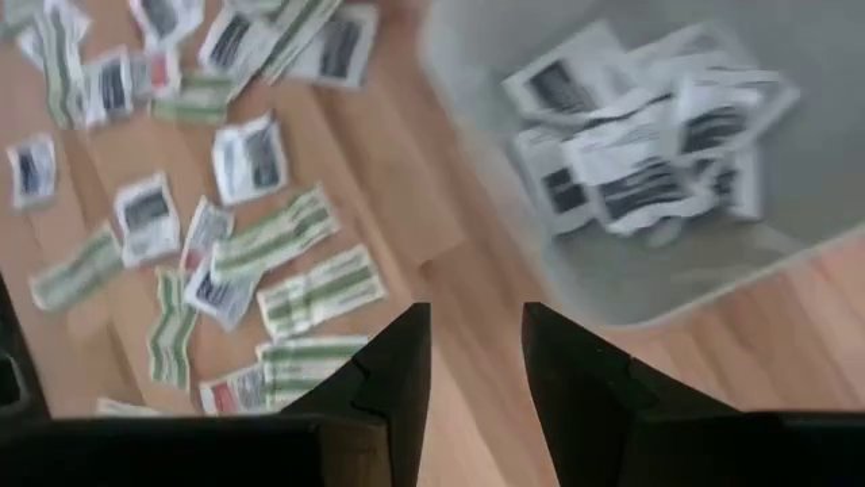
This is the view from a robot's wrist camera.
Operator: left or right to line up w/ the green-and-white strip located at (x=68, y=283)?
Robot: Left.
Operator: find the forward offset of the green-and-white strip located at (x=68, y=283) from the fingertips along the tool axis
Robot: 0.20 metres.
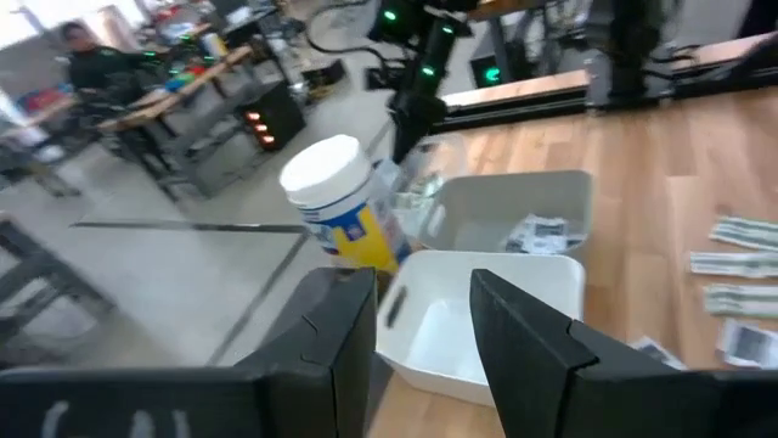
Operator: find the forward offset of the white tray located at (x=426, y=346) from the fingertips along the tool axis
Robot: 0.28 metres.
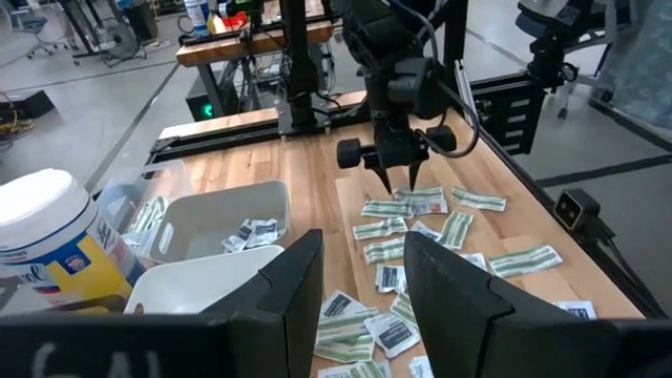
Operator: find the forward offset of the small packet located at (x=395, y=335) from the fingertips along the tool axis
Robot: 0.22 metres.
